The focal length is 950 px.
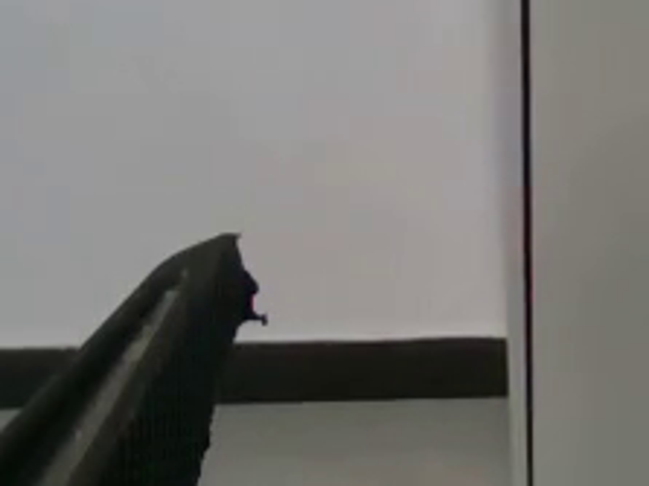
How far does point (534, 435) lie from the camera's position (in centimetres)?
49.5

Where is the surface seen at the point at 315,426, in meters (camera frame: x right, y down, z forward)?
(-0.006, 0.156, 0.812)

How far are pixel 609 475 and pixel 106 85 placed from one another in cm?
43.4

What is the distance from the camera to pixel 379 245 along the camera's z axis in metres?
0.744

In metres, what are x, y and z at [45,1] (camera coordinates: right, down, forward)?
(-0.177, -0.156, 0.679)

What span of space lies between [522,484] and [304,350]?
1.027 ft

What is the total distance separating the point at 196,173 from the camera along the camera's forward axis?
73.4 cm

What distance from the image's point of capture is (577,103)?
0.379m

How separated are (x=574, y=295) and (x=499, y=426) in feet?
1.201

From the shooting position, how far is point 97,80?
27.74 inches

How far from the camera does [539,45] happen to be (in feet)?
1.204

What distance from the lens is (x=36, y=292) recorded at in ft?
2.680

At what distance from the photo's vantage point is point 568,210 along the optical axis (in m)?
0.409

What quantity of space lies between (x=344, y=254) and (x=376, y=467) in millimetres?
176

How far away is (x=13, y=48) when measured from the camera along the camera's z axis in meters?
0.701

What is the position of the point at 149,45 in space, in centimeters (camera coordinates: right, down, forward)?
(-11.3, -13.2, 68.4)

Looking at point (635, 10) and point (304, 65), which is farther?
point (304, 65)

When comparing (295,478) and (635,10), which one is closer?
(635,10)

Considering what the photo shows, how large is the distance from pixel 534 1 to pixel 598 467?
0.274 m

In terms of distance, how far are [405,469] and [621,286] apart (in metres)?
0.379

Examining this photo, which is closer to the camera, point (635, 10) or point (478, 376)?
point (635, 10)
